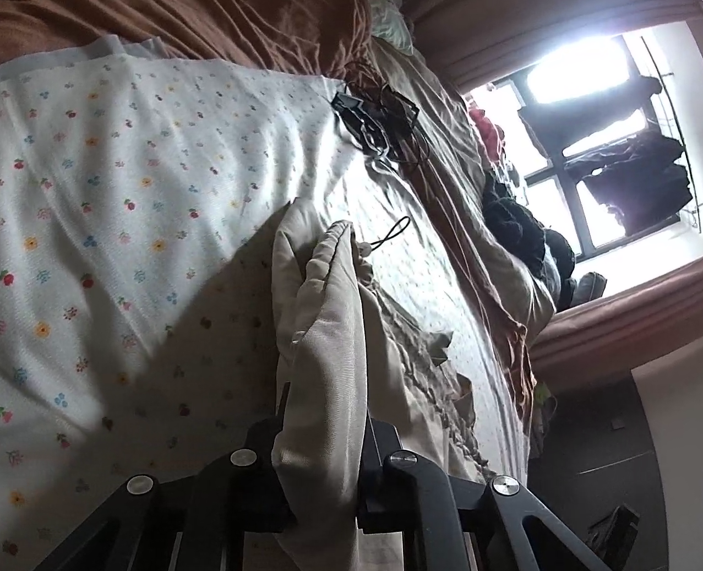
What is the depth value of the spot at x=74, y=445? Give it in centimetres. Around 9.4 cm.
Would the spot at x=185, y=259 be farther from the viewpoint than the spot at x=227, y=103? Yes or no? No.
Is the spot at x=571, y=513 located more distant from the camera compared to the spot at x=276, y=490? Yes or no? Yes.
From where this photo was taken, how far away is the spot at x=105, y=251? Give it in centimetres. The spot at x=105, y=251 sits about 13.7 cm away.
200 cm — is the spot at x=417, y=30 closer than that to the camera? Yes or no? Yes.
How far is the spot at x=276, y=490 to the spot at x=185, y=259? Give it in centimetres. Around 15.1 cm, point to point.
